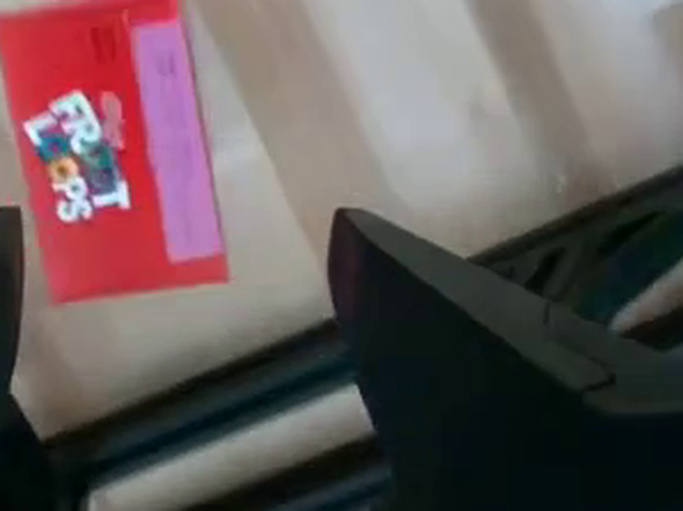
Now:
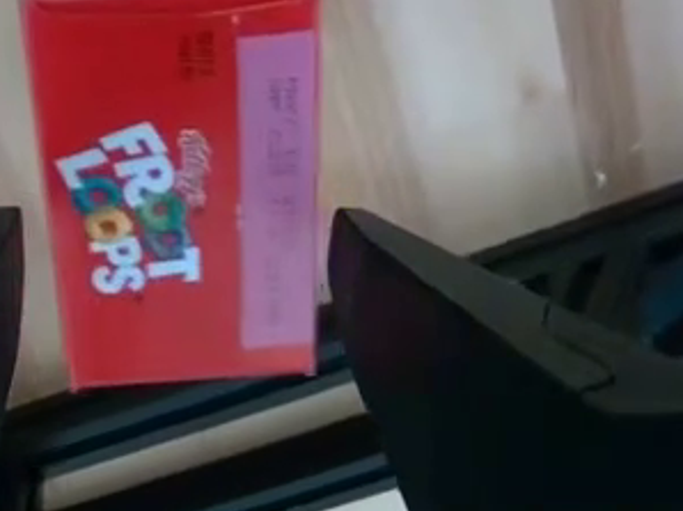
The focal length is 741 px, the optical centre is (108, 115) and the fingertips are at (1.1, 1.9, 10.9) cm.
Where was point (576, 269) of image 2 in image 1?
[541, 259]
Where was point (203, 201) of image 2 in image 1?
[123, 145]
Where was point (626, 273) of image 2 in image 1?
[585, 258]
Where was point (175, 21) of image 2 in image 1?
[86, 20]
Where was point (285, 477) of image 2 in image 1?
[314, 486]
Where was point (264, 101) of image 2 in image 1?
[153, 69]
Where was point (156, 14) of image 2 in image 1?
[73, 17]
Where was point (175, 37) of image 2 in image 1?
[87, 31]
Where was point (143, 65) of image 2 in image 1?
[69, 51]
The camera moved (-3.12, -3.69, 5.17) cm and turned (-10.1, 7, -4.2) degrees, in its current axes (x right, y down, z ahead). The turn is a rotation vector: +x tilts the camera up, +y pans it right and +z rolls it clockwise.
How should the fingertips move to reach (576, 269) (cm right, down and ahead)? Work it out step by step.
In image 1: (541, 259)
Lens distortion: small
Without the rotation = (541, 259) rotated by (10.1, -7, 4.2) degrees = (414, 148)
Shift in x = 414 - 576 = -162 px
Pixels from centre = 414 - 108 = 306 px
Depth = (focal length · move right - pixels from centre · move ahead) / shift = (741 · (-3.12) - 306 · 5.17) / (-162) = (-2311.92 - 1582.02) / (-162) = -3893.94 / (-162) = 24.0 cm
Right of the camera = (x - centre x) · depth / focal length = (576 - 108) · 24.0 / 741 = 15.2 cm
Down from the camera = (y - centre y) · depth / focal length = (269 - 115) · 24.0 / 741 = 5.0 cm
Offset = (right, down, depth) - fingertips = (15.2, 5.0, 24.0) - (1.1, 1.9, 10.9) = (14.1, 3.1, 13.1) cm
Between the fingers? no
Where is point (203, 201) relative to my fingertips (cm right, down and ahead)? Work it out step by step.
In image 1: (123, 145)
Lens distortion: small
Without the rotation = (123, 145) rotated by (10.1, -7, 4.2) degrees = (34, 11)
Shift in y = 11 - 201 = -190 px
Pixels from centre = 11 - 115 = -104 px
Depth = (focal length · move down - pixels from centre · move ahead) / shift = (741 · (-3.69) - (-104) · 5.17) / (-190) = (-2734.29 - (-537.68)) / (-190) = -2196.61 / (-190) = 11.6 cm
Right of the camera = (x - centre x) · depth / focal length = (203 - 108) · 11.6 / 741 = 1.5 cm
Down from the camera = (y - centre y) · depth / focal length = (201 - 115) · 11.6 / 741 = 1.3 cm
Offset = (right, down, depth) - fingertips = (1.5, 1.3, 11.6) - (1.1, 1.9, 10.9) = (0.4, -0.6, 0.7) cm
Between the fingers? maybe
